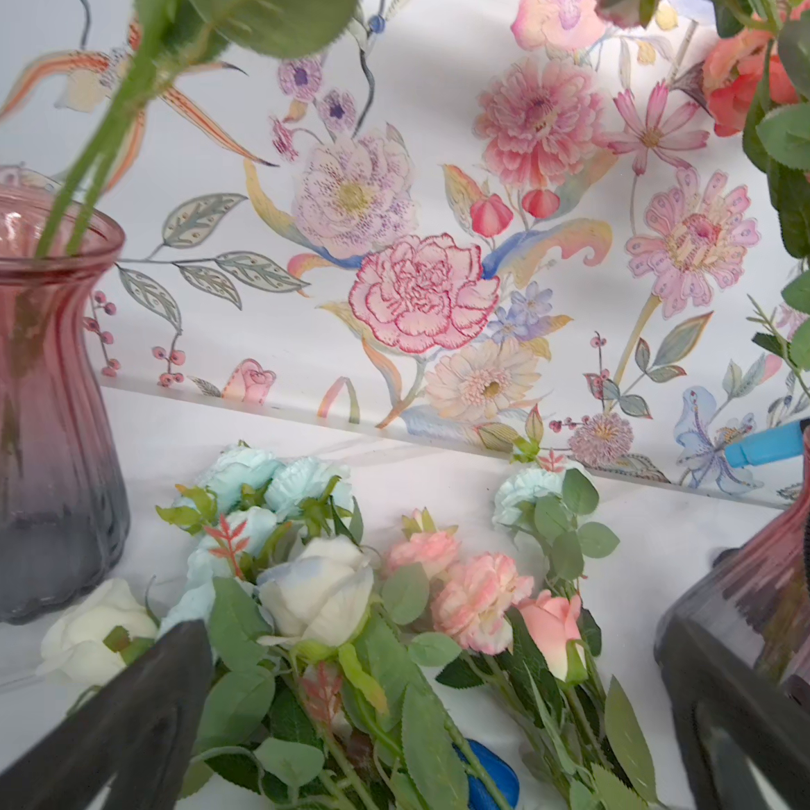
In the approach direction, what's the distance between the fingertips and the pink rose located at (423, 297) (inches)? No need to be exact. Digits only.
17
With respect to the gripper, is the pink rose located at (423, 297) located on the left or on the right?
left
